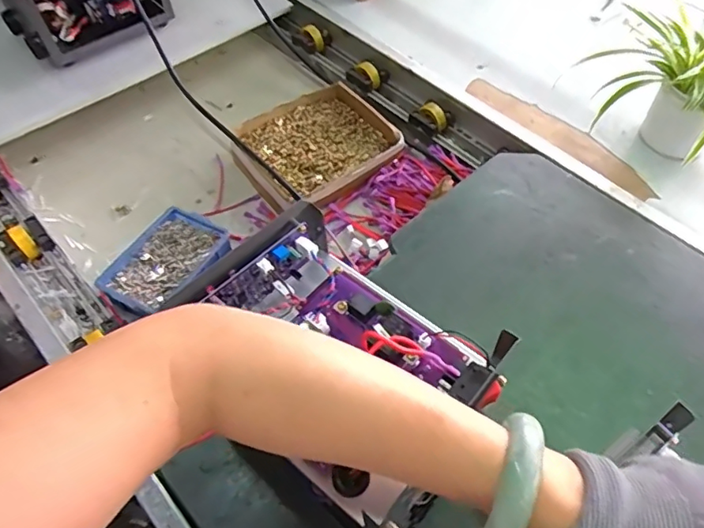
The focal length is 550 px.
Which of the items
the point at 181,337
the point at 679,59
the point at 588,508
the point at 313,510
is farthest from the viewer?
the point at 679,59

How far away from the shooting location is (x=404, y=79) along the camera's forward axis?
0.902 metres

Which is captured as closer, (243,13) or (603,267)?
(603,267)

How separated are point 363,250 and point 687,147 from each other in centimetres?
44.6

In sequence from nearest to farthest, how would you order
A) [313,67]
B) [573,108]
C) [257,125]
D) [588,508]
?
[588,508] < [573,108] < [257,125] < [313,67]

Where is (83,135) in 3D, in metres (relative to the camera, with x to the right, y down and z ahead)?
(-0.446, -0.215, 0.948)

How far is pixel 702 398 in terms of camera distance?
51.9cm

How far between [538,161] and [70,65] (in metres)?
0.793

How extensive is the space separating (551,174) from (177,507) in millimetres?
586

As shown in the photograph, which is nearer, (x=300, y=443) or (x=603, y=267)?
(x=300, y=443)

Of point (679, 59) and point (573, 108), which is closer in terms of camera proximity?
point (679, 59)

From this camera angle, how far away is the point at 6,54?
1034 mm

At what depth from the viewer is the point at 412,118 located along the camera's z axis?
2.819 feet

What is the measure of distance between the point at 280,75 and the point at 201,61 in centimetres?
14.0

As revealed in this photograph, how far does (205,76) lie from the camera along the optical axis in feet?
3.270

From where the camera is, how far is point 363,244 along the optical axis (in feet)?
2.470

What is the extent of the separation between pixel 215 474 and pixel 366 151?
0.503 meters

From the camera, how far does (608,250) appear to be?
2.080 ft

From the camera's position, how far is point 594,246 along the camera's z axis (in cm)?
64.1

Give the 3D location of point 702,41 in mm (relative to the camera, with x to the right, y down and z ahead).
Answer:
(454, -289, 669)

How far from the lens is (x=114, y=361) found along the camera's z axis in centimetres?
26.5

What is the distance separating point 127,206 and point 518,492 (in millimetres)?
744

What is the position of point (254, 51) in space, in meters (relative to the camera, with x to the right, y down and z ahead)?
(-0.176, -0.390, 1.014)
